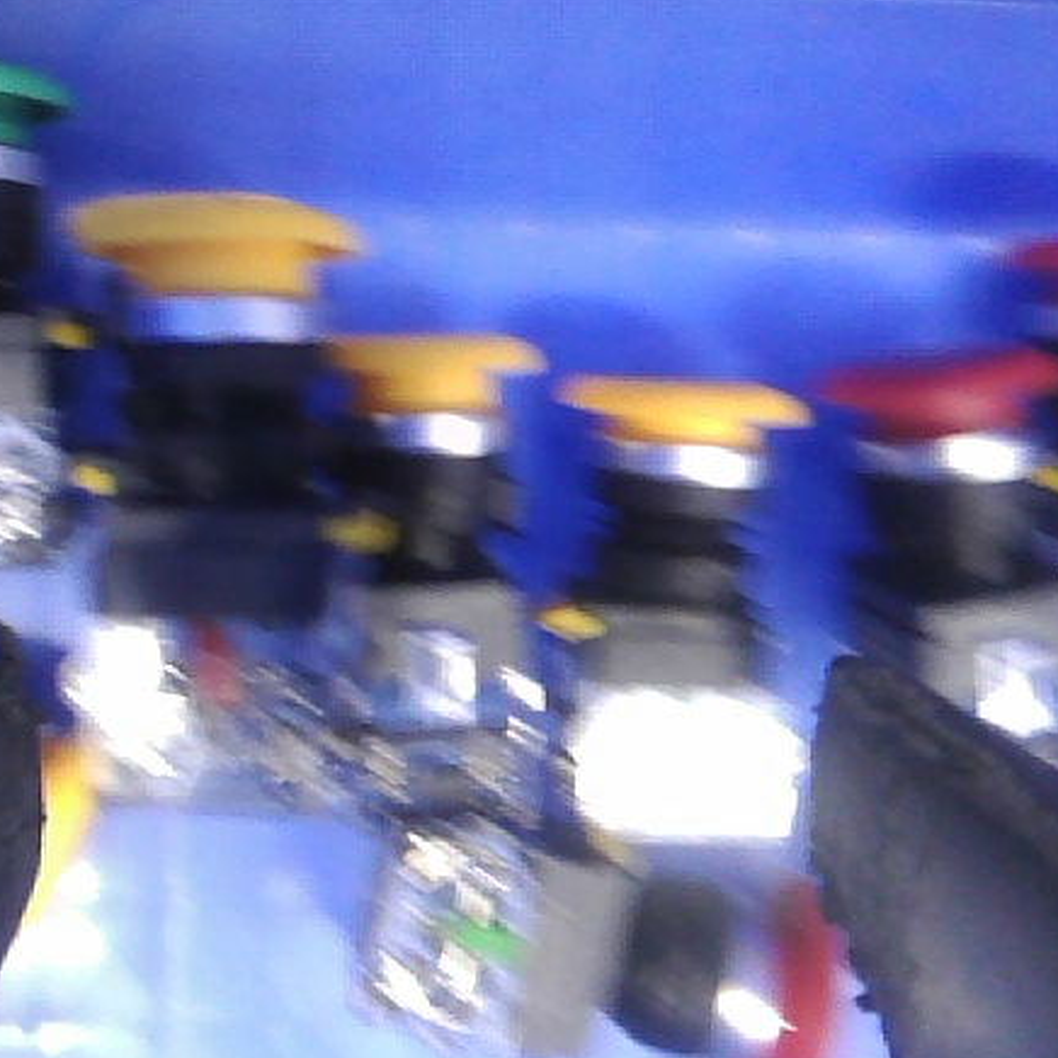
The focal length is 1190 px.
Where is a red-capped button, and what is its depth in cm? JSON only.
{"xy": [913, 401], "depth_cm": 19.6}
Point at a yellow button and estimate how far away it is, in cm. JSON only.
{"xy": [185, 243], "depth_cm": 16.0}
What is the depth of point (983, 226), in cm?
22.9
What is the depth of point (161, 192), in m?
0.216
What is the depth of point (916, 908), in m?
0.090
